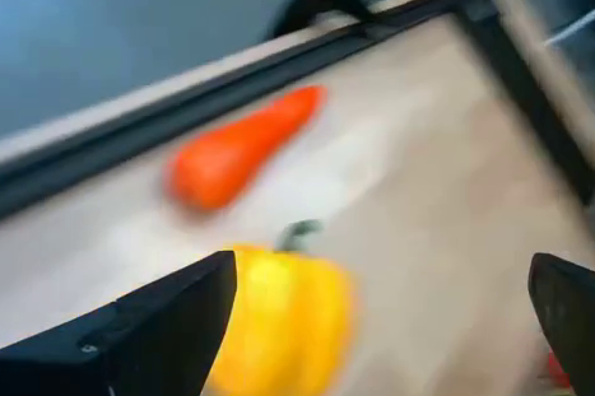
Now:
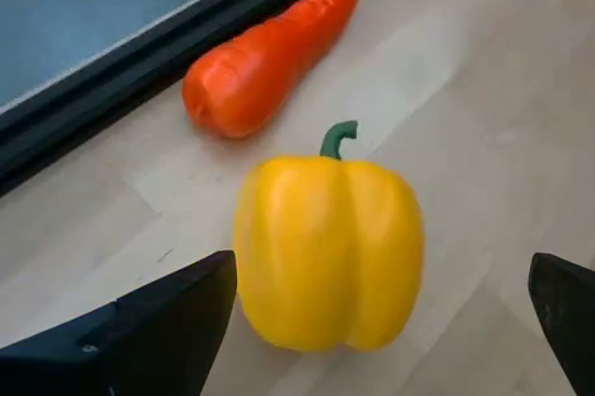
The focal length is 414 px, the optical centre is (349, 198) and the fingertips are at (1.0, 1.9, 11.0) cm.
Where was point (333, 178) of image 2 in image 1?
[295, 274]
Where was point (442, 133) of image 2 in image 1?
[367, 225]
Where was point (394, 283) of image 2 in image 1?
[330, 360]
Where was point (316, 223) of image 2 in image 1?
[281, 307]
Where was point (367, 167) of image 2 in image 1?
[322, 268]
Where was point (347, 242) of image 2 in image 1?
[300, 324]
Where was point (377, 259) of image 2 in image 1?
[320, 339]
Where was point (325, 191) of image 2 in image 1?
[290, 283]
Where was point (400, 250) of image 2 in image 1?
[337, 333]
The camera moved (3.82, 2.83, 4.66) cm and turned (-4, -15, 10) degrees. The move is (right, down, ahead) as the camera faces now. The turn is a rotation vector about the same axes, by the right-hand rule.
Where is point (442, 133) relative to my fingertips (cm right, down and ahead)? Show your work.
In image 1: (367, 225)
Lens distortion: small
With the camera's turn undone = (367, 225) rotated by (4, 15, -10) degrees = (481, 183)
Parallax in y = 183 - 133 = 50 px
Pixels from centre = 183 - 198 = -15 px
Depth = (focal length * move down - pixels from centre * move ahead) / parallax = (414 * 2.83 - (-15) * 4.66) / 50 = (1171.62 - (-69.9)) / 50 = 1241.52 / 50 = 24.8 cm
Right of the camera = (x - centre x) * depth / focal length = (442 - 349) * 24.8 / 414 = 5.6 cm
Down from the camera = (y - centre y) * depth / focal length = (133 - 198) * 24.8 / 414 = -3.9 cm
From the fingertips = (right, down, depth) - fingertips = (5.6, -3.9, 24.8) - (1.0, 1.9, 11.0) = (4.6, -5.8, 13.8) cm
Between the fingers? no
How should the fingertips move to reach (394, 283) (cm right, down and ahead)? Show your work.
In image 1: (330, 360)
Lens distortion: small
With the camera's turn undone = (330, 360) rotated by (4, 15, -10) degrees = (465, 323)
Parallax in x = 465 - 394 = 71 px
Pixels from centre = 465 - 349 = 116 px
Depth = (focal length * move right - pixels from centre * move ahead) / parallax = (414 * 3.82 - 116 * 4.66) / 71 = (1581.48 - 540.56) / 71 = 1040.92 / 71 = 14.7 cm
Right of the camera = (x - centre x) * depth / focal length = (394 - 349) * 14.7 / 414 = 1.6 cm
Down from the camera = (y - centre y) * depth / focal length = (283 - 198) * 14.7 / 414 = 3.0 cm
From the fingertips = (right, down, depth) - fingertips = (1.6, 3.0, 14.7) - (1.0, 1.9, 11.0) = (0.6, 1.1, 3.7) cm
Between the fingers? no
